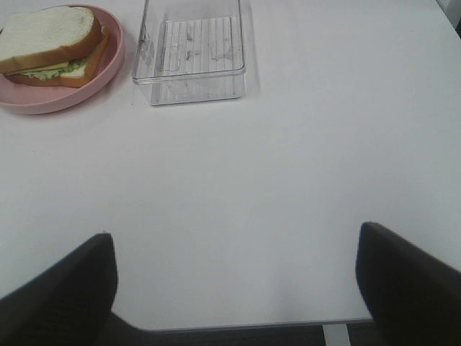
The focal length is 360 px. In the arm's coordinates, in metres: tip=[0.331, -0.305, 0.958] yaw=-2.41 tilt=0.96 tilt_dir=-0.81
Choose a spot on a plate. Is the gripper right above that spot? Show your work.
Plate: at (21, 99)
Going straight down, the gripper lands at: (234, 343)
Gap right in the picture ≈ -0.267 m
Gap up in the picture ≈ 0.287 m
Picture right, in the arm's axes = (cos(yaw), sin(yaw)) = (cos(-2.41), sin(-2.41)) = (-0.744, -0.668)
Picture up, in the arm's axes = (-sin(yaw), cos(yaw)) = (0.668, -0.744)
Move = gap right * picture right + gap up * picture up = -0.267 * (-0.744, -0.668) + 0.287 * (0.668, -0.744) = (0.390, -0.035) m
Goal = tip + move = (0.331, -0.305) + (0.390, -0.035) = (0.721, -0.340) m
Length of the move = sqrt(0.390^2 + (-0.035)^2) = 0.392 m
Lined up (within 0.02 m)? 0.392 >= 0.02, so no
